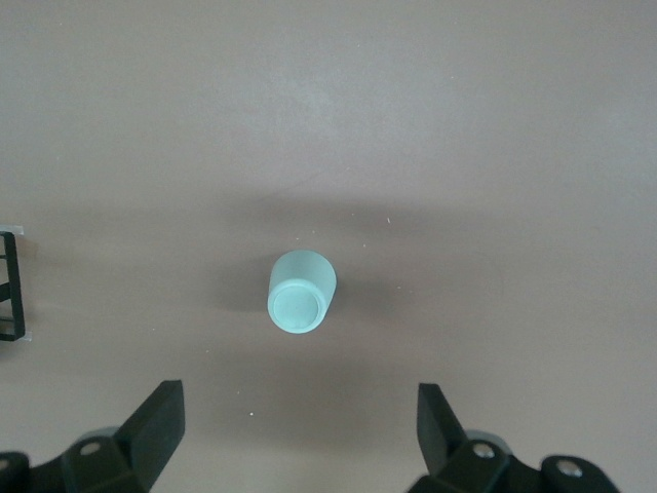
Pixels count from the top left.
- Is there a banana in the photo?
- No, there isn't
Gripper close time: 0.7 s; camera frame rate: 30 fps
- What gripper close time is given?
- 0.7 s
- Estimate the distance that separates point (x=52, y=210) and the cup at pixel (x=299, y=293). (Unit: centimeters) Reply in plain English.
- In the real scene, point (x=52, y=210) and the cup at pixel (x=299, y=293) are separated by 30.6 centimetres, point to point.
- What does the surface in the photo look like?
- A plain, smooth grey surface
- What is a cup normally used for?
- Holding drinks
